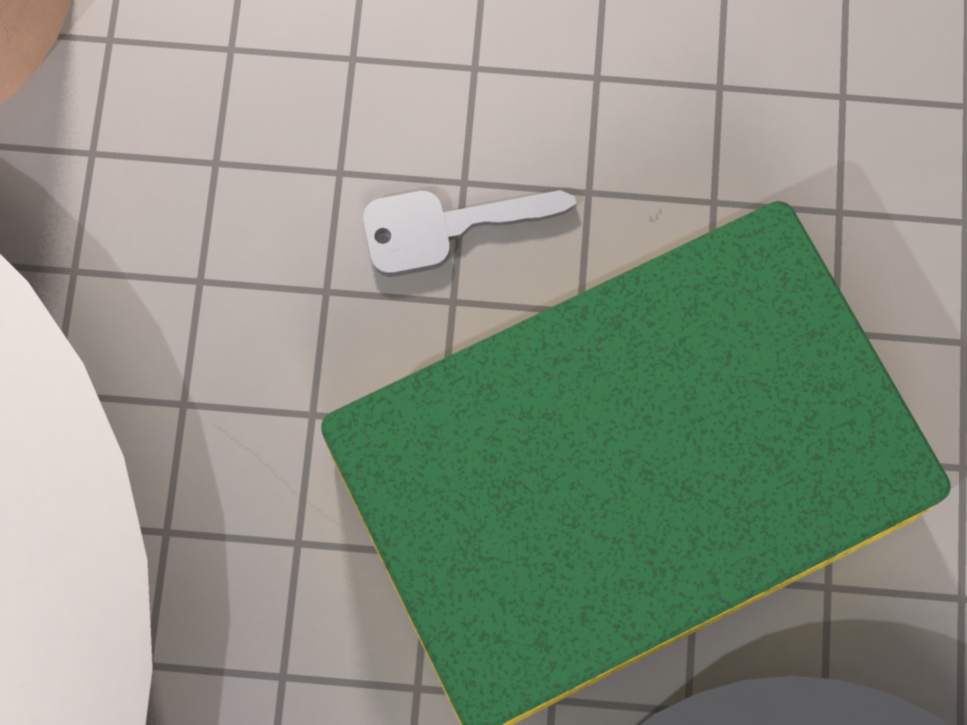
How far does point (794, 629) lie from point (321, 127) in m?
0.161

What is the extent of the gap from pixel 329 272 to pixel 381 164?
2.9 centimetres

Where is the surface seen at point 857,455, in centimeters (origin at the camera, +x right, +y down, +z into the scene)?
(7.8, 2.0, 35.5)

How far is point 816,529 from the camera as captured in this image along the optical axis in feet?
1.152

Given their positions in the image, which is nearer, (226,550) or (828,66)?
(226,550)

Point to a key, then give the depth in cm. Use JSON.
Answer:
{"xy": [435, 228], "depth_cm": 39.6}

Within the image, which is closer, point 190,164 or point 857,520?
point 857,520

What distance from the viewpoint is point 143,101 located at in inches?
16.05

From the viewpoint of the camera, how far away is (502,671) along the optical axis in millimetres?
344

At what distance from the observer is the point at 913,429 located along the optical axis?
357 mm

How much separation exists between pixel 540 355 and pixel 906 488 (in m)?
0.081

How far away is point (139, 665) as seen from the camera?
352mm

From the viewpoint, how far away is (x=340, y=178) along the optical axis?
15.85 inches

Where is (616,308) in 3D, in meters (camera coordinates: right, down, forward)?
(0.028, -0.011, 0.364)

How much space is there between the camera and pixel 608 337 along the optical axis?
36.2cm

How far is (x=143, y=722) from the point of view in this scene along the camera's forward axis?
349mm

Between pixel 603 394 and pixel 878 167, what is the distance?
9.8 cm
